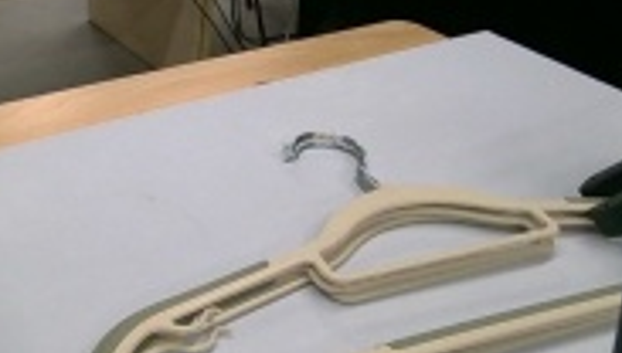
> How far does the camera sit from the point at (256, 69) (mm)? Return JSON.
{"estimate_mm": 668}
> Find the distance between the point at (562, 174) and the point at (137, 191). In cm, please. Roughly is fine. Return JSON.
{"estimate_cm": 29}
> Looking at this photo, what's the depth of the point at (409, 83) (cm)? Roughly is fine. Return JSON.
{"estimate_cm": 64}
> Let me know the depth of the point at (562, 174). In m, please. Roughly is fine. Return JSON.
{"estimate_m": 0.54}
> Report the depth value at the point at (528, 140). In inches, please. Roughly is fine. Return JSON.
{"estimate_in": 23}
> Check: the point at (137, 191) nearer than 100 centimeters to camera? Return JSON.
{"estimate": true}
